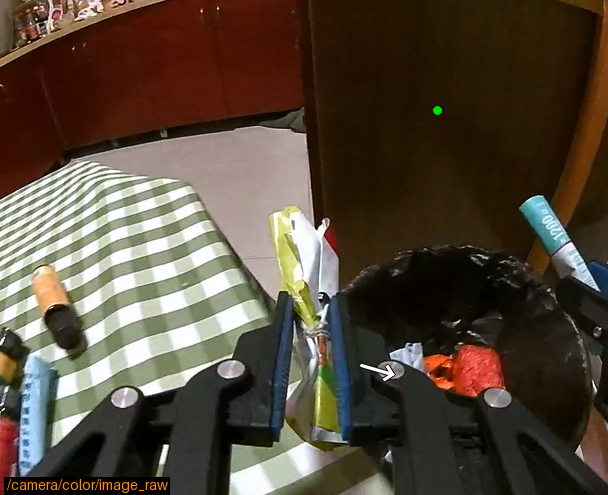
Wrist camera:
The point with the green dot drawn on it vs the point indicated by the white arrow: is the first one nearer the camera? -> no
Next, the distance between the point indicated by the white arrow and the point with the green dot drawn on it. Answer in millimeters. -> 552 millimeters
